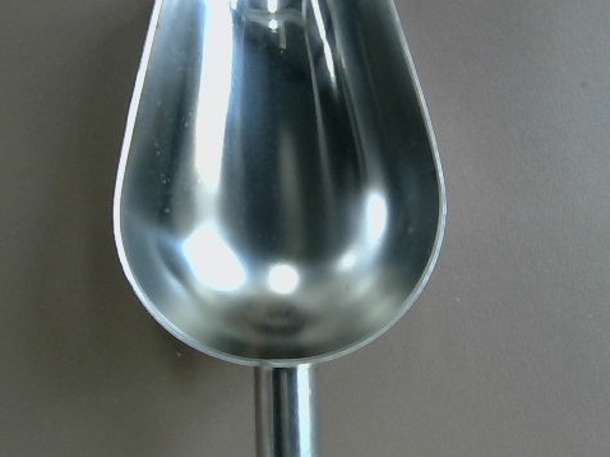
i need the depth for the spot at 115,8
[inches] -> 8.5 in
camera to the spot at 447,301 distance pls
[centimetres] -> 21.5 cm
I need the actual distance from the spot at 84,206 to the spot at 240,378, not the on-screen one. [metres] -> 0.085 m
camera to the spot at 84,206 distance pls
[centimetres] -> 21.6 cm
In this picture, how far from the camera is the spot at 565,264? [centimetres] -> 21.4 cm
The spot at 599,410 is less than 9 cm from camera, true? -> Nope
